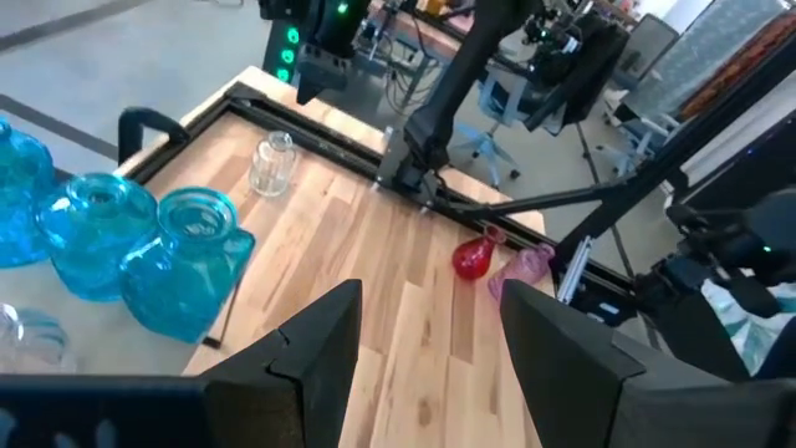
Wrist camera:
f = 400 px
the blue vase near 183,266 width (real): 0.06 m.
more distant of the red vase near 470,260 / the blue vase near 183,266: The red vase.
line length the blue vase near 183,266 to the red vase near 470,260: 0.53 m.
